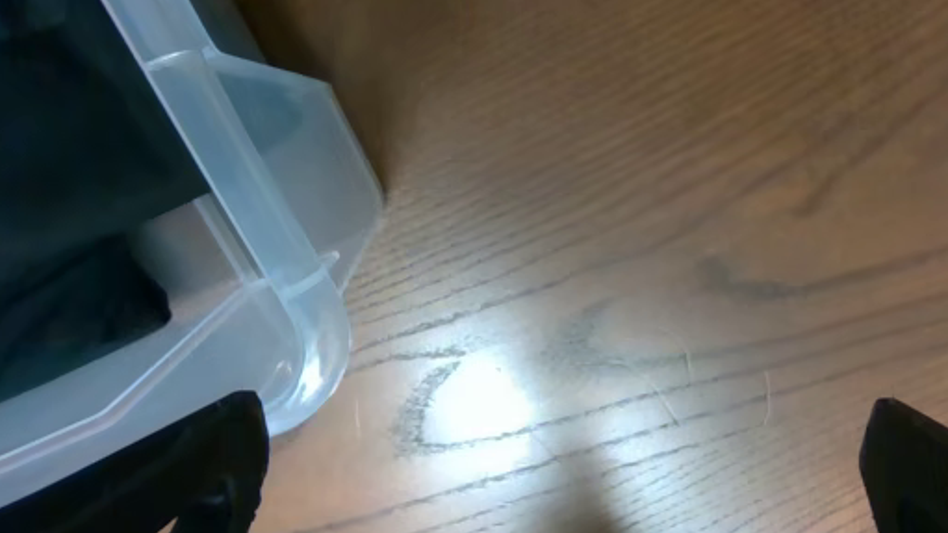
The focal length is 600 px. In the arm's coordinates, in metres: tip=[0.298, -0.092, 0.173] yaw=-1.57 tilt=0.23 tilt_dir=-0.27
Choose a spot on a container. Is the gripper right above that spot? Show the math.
Container: at (221, 257)
Where the gripper would land: (541, 218)
Error right in the picture ≈ -0.146 m
Error up in the picture ≈ -0.018 m
Picture right, in the arm's axes = (cos(yaw), sin(yaw)) = (cos(-1.57), sin(-1.57)) = (0.001, -1.000)
Picture up, in the arm's axes = (-sin(yaw), cos(yaw)) = (1.000, 0.001)
Move = error right · picture right + error up · picture up = -0.146 · (0.001, -1.000) + (-0.018) · (1.000, 0.001) = (-0.018, 0.146) m
New position = tip + move = (0.298, -0.092) + (-0.018, 0.146) = (0.280, 0.054) m
Length of the move = √((-0.018)² + 0.146²) = 0.147 m
Lined up (within 0.02 m)? 0.147 ≥ 0.02, so no
